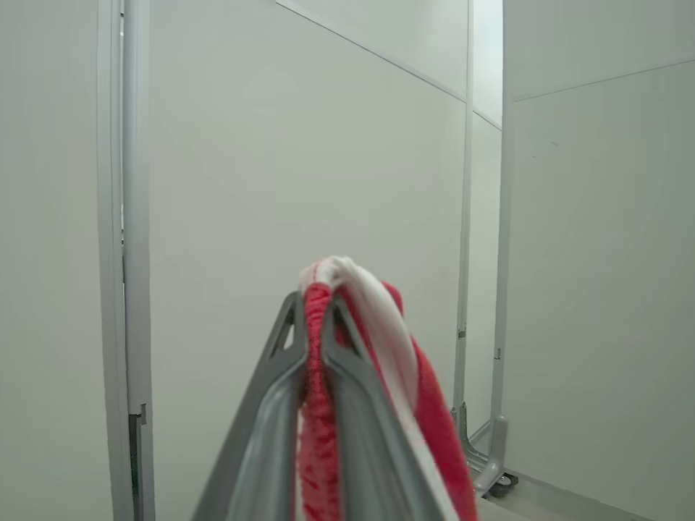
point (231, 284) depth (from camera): 641 mm
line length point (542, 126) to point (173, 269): 876 mm
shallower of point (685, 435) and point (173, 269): Point (173, 269)
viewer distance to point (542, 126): 877 mm
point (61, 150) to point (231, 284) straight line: 321 mm
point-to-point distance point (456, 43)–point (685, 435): 1166 mm
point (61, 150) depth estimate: 448 mm
